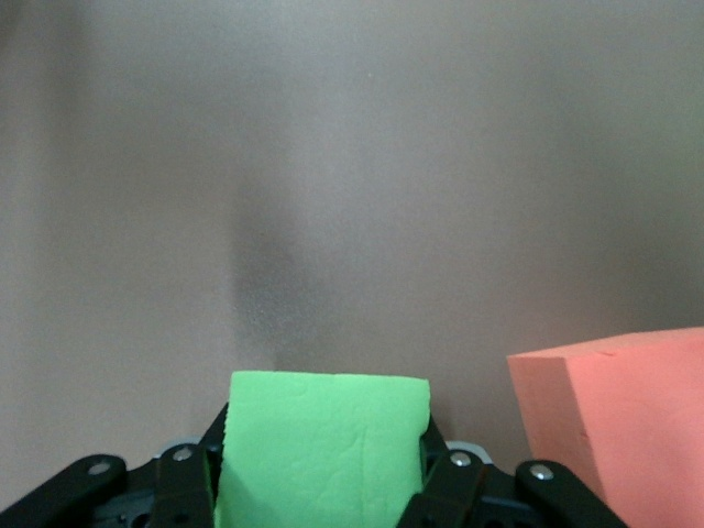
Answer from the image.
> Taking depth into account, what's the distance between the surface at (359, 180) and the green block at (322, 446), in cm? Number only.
13.3
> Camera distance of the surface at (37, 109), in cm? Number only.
22.7
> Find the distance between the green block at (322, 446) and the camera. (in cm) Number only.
12.0
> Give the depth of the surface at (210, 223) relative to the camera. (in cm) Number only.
21.1
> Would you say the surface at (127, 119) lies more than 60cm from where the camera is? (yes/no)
No
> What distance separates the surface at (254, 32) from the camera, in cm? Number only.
23.4
